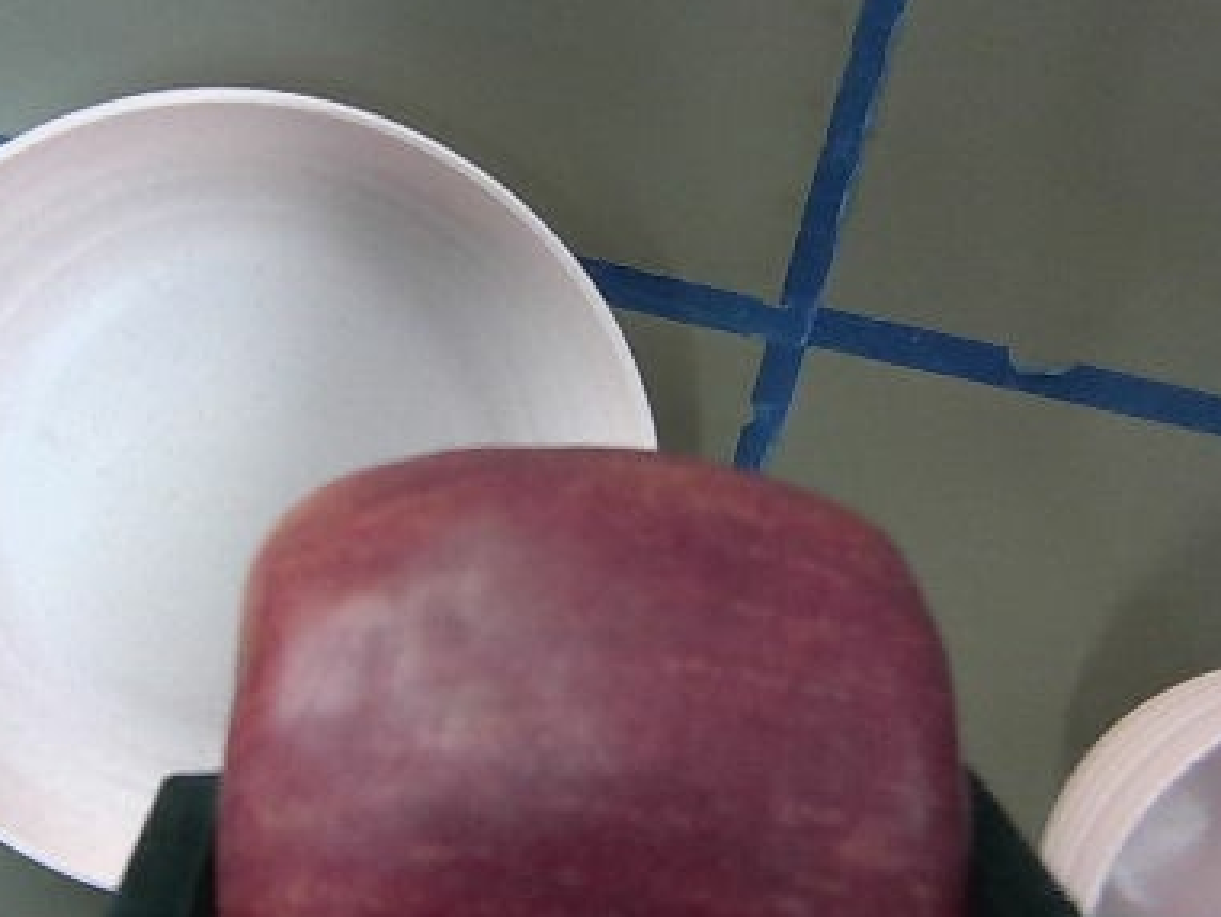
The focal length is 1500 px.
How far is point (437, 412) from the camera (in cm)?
36.2
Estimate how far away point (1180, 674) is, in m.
0.392
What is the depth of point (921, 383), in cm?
36.9
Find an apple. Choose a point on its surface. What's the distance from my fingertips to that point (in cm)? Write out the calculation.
Where the fingertips would meet: at (563, 846), depth: about 15.9 cm
Apple: at (597, 825), depth: about 11.8 cm
Ahead = object depth - fingertip depth = 11.8 - 15.9 = -4.1 cm
Right of the fingertips: about 0.0 cm
Down from the fingertips: about -1.2 cm
Straight-line distance = sqrt(ahead^2 + right^2 + down^2) = sqrt((-4.1)^2 + 0.0^2 + (-1.2)^2) = 4.3 cm
